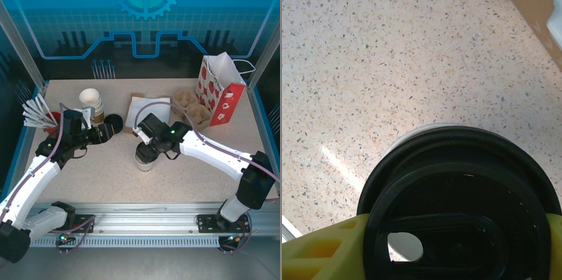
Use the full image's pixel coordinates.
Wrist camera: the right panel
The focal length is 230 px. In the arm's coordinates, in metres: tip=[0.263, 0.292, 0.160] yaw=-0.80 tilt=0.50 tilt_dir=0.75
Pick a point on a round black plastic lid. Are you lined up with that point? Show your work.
Round black plastic lid: at (460, 192)
Spot straight below the gripper: (459, 227)
Gap right in the image ≈ 0.000 m
Gap up in the image ≈ 0.016 m
Image right, in the arm's axes = (cos(yaw), sin(yaw)) = (cos(-0.80), sin(-0.80)) = (0.697, -0.717)
Image up, in the arm's axes = (-sin(yaw), cos(yaw)) = (0.717, 0.697)
Move = gap right × image right + gap up × image up = 0.000 × (0.697, -0.717) + 0.016 × (0.717, 0.697) = (0.011, 0.011) m
Target = tip + move = (0.263, 0.292) + (0.011, 0.011) = (0.274, 0.303) m
Distance to move = √(0.011² + 0.011²) = 0.016 m
Lined up (within 0.02 m)? 0.016 < 0.02, so yes
